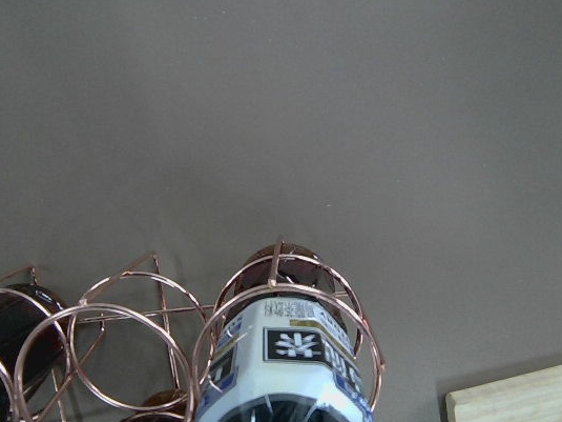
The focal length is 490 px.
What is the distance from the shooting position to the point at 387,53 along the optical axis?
332 mm

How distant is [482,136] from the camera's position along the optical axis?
35.1 cm

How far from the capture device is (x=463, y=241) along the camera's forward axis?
14.36 inches

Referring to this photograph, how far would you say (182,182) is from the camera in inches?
13.10

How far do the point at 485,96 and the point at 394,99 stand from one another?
2.58 inches

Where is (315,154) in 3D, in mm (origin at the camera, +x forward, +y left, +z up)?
(339, -24, 40)

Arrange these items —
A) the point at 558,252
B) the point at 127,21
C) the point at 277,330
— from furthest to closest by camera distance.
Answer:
the point at 558,252 → the point at 127,21 → the point at 277,330

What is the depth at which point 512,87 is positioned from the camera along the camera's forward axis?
13.64 inches

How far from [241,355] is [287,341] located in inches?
0.69

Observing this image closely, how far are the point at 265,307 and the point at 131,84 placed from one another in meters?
0.192

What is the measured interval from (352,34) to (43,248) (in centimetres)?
25.6

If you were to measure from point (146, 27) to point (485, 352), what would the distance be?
34.4 cm

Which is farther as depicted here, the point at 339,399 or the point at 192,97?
the point at 192,97

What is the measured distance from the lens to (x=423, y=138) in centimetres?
34.6

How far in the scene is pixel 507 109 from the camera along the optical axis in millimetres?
349

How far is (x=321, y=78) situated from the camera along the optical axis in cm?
33.0

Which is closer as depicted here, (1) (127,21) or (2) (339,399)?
(2) (339,399)

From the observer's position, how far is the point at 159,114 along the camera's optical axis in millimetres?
322

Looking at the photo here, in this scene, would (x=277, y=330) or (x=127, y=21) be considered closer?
(x=277, y=330)

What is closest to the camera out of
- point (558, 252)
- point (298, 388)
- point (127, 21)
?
point (298, 388)

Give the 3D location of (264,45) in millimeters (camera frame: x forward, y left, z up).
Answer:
(322, 11, 109)

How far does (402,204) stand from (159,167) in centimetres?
17.5

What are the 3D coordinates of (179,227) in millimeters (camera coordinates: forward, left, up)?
(338, 72, -12)
